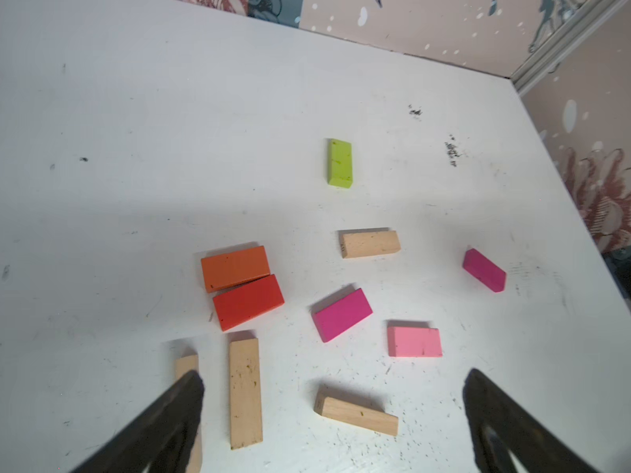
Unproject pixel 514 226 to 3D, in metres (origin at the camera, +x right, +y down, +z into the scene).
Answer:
(0.334, -0.016, 0.426)

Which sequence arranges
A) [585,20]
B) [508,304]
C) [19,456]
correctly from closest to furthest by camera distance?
[19,456]
[508,304]
[585,20]

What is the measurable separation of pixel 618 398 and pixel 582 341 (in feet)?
0.269

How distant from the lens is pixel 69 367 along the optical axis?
218 millimetres

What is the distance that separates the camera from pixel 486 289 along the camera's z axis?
1.190 feet

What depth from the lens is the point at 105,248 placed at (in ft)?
0.827

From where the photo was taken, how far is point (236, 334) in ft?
0.846

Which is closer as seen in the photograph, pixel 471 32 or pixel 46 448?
pixel 46 448

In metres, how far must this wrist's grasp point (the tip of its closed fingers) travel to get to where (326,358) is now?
0.189

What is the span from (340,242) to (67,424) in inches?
10.61

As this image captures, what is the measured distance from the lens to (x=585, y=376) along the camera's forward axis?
0.359 m

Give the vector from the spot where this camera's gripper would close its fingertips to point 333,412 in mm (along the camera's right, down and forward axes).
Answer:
(10, 95, 138)

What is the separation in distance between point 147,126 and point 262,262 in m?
0.193

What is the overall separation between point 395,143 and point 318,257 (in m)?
0.229

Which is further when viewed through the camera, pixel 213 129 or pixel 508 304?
pixel 508 304

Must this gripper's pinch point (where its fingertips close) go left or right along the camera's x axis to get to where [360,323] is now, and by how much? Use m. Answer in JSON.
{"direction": "right", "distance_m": 0.045}

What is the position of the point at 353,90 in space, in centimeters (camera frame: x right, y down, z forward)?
(6.3, -22.4, 42.7)

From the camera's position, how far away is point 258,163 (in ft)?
1.074

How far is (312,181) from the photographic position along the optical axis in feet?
1.122

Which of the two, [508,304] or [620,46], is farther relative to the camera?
[620,46]

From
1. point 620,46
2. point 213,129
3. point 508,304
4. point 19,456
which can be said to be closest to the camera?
point 19,456

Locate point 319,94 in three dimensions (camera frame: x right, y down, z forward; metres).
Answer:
(0.007, -0.202, 0.400)

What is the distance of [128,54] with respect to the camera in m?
0.330

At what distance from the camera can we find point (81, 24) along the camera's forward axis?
326 millimetres

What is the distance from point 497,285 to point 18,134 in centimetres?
56.1

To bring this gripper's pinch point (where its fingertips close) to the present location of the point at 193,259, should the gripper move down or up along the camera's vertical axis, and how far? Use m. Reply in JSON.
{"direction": "up", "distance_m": 0.028}

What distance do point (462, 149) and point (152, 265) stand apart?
0.493 meters
